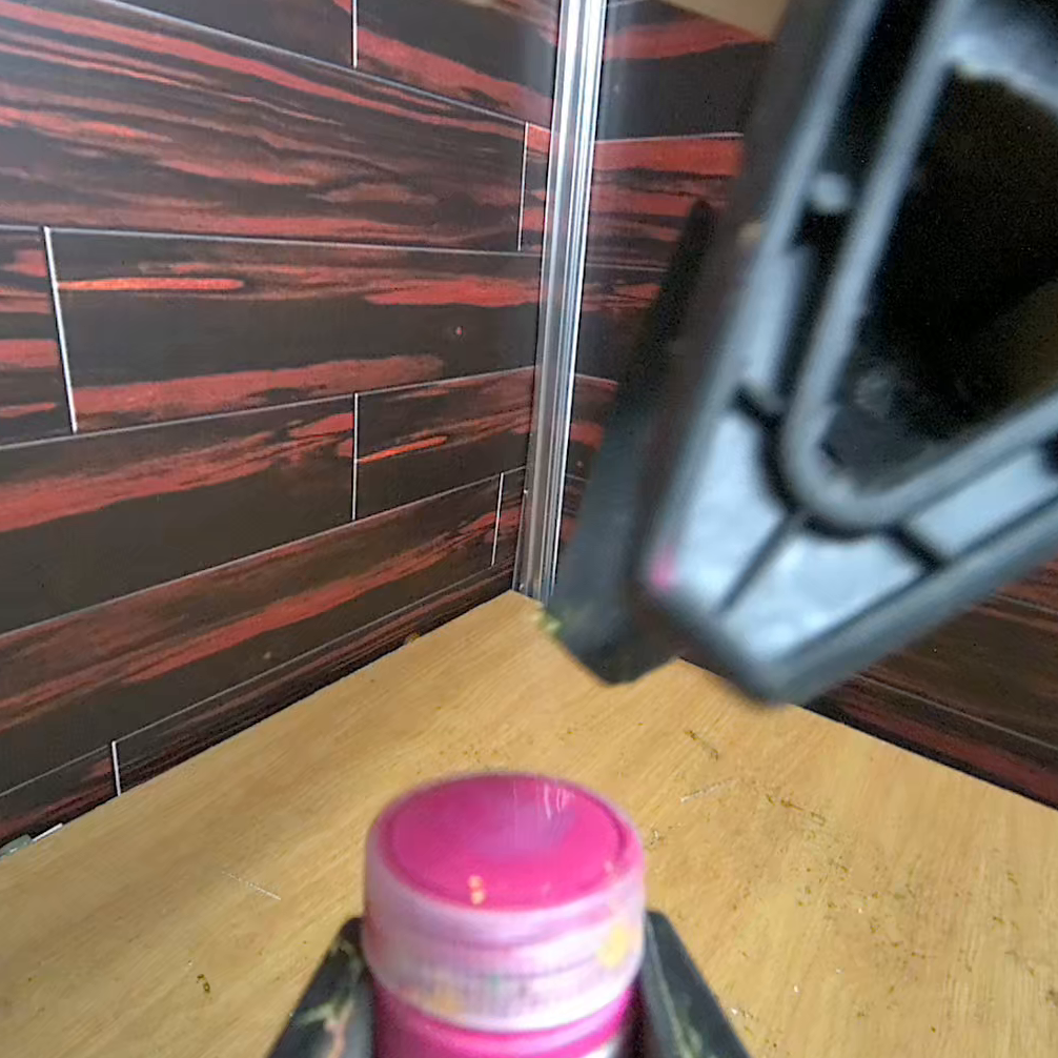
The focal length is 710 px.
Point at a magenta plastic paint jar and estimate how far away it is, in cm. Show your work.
Pixel: (504, 858)
Endpoints: (371, 970), (637, 970)
Apparent span = 637 - 371 = 266 px
Real span ~ 2.8 cm
Depth = focal length * real span / apparent span = 710 * 2.8 / 266 = 7.5 cm
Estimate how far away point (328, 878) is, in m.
0.466
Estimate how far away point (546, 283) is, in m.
0.761
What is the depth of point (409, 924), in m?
0.071
